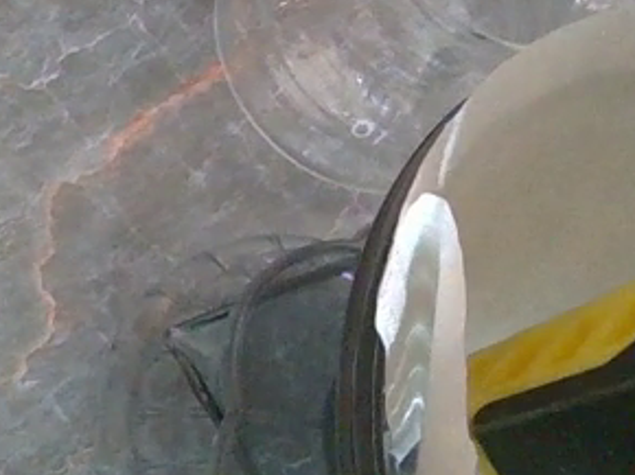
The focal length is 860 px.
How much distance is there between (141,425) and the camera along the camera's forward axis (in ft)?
0.826

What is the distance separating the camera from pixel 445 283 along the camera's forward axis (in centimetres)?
9.4

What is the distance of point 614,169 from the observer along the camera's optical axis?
0.126 m

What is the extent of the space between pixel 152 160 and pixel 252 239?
1.60 inches

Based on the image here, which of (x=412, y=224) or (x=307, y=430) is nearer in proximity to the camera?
(x=412, y=224)

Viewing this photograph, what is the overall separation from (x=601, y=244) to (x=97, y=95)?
0.595 feet

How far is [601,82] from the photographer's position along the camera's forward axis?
0.386 feet

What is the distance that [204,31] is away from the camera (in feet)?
0.936

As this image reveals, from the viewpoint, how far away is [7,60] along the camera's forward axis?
0.257 m

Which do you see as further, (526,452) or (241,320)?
(241,320)

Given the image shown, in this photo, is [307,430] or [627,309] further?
[307,430]

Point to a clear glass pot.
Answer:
(368, 22)

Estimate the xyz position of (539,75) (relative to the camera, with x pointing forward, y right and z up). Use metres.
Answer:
(0.110, 0.028, 0.020)

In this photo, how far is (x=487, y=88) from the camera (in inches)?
4.00

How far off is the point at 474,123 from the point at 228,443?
8.8 centimetres

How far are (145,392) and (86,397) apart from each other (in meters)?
0.017

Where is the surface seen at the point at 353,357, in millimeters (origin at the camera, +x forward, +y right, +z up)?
(97, 4, -13)

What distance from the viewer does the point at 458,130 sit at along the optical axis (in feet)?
0.322
